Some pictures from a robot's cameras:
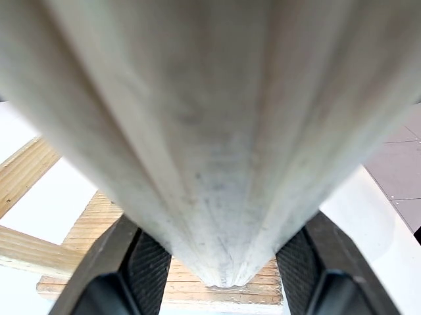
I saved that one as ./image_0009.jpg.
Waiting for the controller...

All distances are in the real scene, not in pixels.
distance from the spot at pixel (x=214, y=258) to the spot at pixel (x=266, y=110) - 2 inches
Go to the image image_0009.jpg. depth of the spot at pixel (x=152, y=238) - 3 inches
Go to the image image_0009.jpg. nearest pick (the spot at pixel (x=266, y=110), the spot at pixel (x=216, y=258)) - the spot at pixel (x=266, y=110)
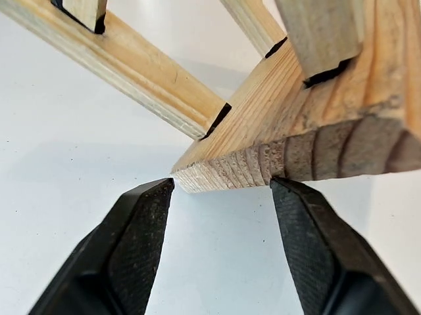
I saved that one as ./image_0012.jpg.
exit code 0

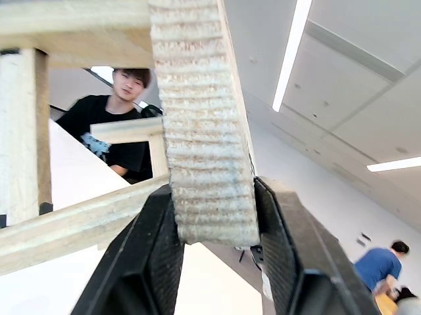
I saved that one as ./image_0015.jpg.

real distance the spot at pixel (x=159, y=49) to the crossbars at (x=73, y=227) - 4 inches
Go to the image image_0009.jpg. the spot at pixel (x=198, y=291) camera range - 5 inches
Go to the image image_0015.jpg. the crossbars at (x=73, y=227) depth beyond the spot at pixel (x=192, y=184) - 1 inch
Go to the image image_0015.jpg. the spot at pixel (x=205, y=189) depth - 3 inches
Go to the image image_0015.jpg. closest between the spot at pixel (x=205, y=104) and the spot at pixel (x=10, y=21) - the spot at pixel (x=205, y=104)
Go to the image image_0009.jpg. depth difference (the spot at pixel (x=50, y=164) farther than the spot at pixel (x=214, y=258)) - 5 inches
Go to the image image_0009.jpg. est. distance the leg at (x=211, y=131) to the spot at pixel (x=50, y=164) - 9 inches
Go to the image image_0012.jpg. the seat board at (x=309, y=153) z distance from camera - 3 inches
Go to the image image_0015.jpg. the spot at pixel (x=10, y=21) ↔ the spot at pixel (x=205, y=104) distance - 5 inches
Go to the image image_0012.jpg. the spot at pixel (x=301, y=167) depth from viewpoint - 3 inches
